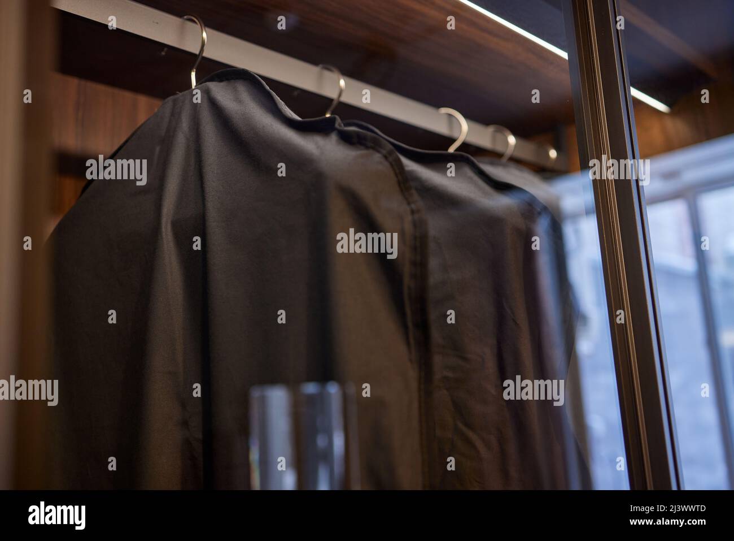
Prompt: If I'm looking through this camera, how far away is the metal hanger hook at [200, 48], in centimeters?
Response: Close to 83.8 centimeters.

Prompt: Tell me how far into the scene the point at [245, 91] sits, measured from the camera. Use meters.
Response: Depth: 0.798 meters.

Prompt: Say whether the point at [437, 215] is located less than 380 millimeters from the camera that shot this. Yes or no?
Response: no

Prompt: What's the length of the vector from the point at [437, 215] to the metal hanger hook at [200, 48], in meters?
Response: Looks like 0.294 meters.

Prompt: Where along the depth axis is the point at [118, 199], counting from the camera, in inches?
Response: It's roughly 32.7 inches from the lens.

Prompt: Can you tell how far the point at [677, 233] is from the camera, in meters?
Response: Its depth is about 0.702 meters.

